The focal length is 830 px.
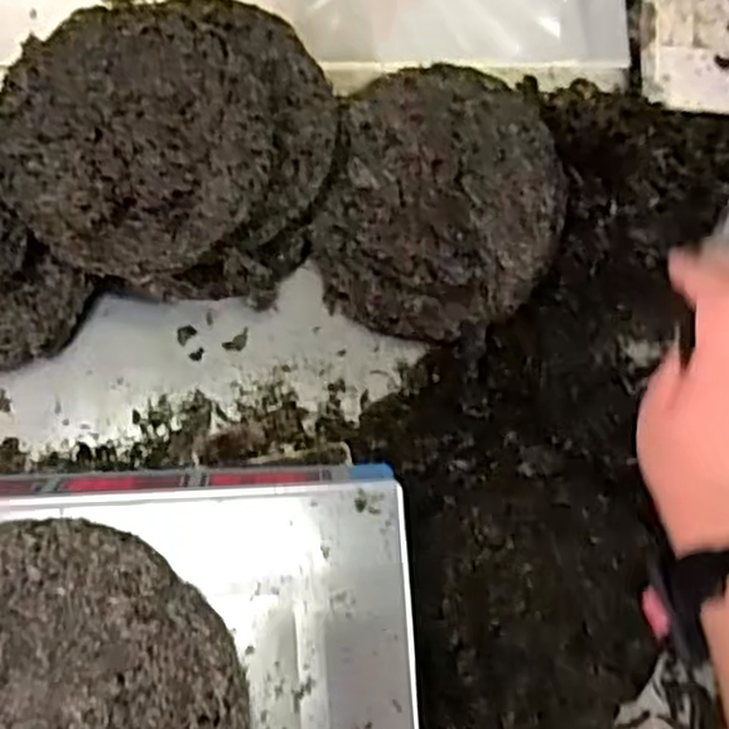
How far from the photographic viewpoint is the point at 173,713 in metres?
0.398

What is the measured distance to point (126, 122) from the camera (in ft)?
2.044

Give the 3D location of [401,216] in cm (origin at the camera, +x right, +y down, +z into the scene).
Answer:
(2.8, -10.7, 66.3)

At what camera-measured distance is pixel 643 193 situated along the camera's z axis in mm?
676

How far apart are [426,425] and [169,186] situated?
10.08 inches

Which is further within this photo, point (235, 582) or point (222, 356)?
point (222, 356)

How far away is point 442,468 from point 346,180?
9.16 inches

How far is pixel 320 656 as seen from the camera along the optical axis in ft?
1.411

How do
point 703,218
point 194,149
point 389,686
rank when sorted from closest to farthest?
point 389,686 < point 194,149 < point 703,218

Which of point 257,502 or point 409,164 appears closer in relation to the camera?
point 257,502

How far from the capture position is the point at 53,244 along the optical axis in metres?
0.614

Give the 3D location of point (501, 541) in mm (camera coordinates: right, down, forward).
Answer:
(105, 137, 623)

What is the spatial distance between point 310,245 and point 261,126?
9.2 cm

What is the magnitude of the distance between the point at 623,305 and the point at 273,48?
1.096 feet

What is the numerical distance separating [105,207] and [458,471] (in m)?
0.323

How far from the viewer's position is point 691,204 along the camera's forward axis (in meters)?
0.690

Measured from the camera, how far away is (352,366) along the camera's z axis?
67.3 centimetres

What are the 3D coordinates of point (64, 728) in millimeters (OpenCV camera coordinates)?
(-153, 184, 392)

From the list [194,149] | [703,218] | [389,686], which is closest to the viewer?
[389,686]

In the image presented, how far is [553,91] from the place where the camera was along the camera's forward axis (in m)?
0.726

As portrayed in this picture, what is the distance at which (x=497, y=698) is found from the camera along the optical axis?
596mm

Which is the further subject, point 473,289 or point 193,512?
point 473,289

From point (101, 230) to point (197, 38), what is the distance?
0.541 ft
